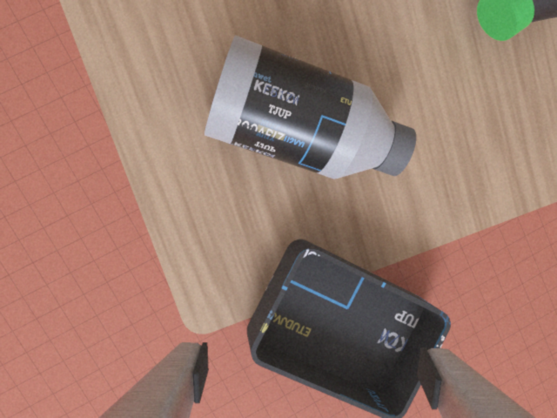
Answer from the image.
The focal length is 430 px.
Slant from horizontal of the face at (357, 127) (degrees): 1
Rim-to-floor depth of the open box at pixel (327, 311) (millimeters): 30
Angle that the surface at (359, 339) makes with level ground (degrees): 0
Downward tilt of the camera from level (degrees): 79
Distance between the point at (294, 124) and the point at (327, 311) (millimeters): 132
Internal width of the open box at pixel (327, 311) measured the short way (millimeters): 70
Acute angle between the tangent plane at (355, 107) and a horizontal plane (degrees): 19
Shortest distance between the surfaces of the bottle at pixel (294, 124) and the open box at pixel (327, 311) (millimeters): 42
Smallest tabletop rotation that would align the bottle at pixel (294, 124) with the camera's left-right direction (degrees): 18
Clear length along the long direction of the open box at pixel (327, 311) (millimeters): 103
